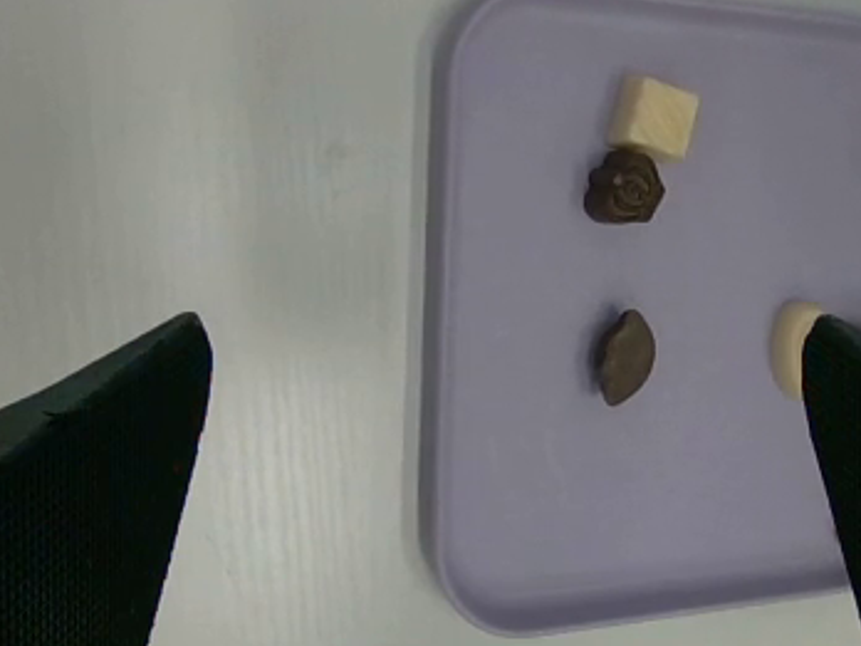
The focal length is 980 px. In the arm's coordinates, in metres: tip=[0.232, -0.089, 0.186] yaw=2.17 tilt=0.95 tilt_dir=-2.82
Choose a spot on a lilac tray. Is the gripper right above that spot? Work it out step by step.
Lilac tray: at (577, 513)
Spot straight below the gripper: (320, 294)
Error right in the image ≈ 0.090 m
Error up in the image ≈ -0.079 m
Image right, in the arm's axes = (cos(yaw), sin(yaw)) = (cos(2.17), sin(2.17)) = (-0.564, 0.826)
Image up, in the arm's axes = (-sin(yaw), cos(yaw)) = (-0.826, -0.564)
Move = error right · image right + error up · image up = 0.090 · (-0.564, 0.826) + (-0.079) · (-0.826, -0.564) = (0.014, 0.119) m
Target = tip + move = (0.232, -0.089) + (0.014, 0.119) = (0.246, 0.030) m
Length of the move = √(0.014² + 0.119²) = 0.120 m
Lined up (within 0.02 m)? 0.120 ≥ 0.02, so no
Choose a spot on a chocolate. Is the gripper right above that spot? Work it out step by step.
Chocolate: at (627, 186)
Spot straight below the gripper: (320, 294)
Error right in the image ≈ 0.099 m
Error up in the image ≈ 0.035 m
Image right, in the arm's axes = (cos(yaw), sin(yaw)) = (cos(2.17), sin(2.17)) = (-0.564, 0.826)
Image up, in the arm's axes = (-sin(yaw), cos(yaw)) = (-0.826, -0.564)
Move = error right · image right + error up · image up = 0.099 · (-0.564, 0.826) + 0.035 · (-0.826, -0.564) = (-0.085, 0.062) m
Target = tip + move = (0.232, -0.089) + (-0.085, 0.062) = (0.147, -0.027) m
Length of the move = √((-0.085)² + 0.062²) = 0.105 m
Lined up (within 0.02 m)? 0.105 ≥ 0.02, so no
